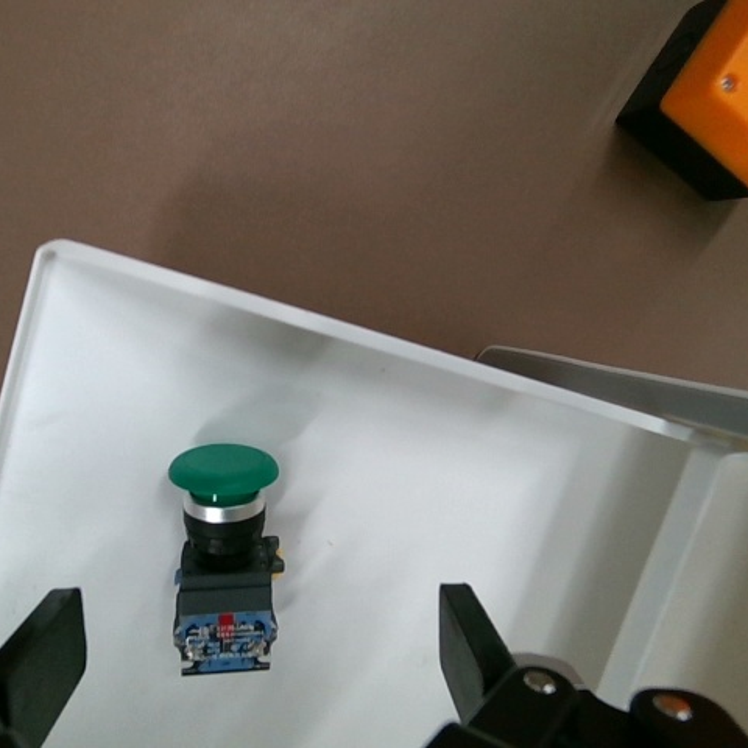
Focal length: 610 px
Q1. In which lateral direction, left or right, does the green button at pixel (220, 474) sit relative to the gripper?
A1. left

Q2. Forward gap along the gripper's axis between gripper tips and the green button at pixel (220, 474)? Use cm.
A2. 5.1

